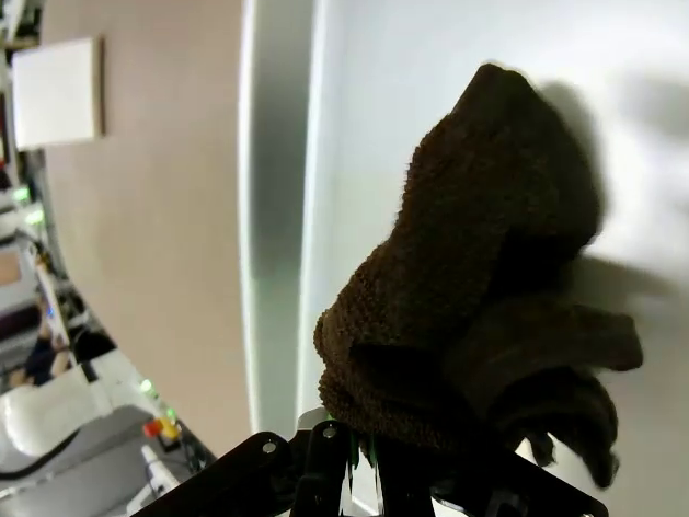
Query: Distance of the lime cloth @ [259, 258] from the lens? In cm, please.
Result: not in the image
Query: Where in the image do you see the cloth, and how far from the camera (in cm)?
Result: [478, 293], 9.7 centimeters
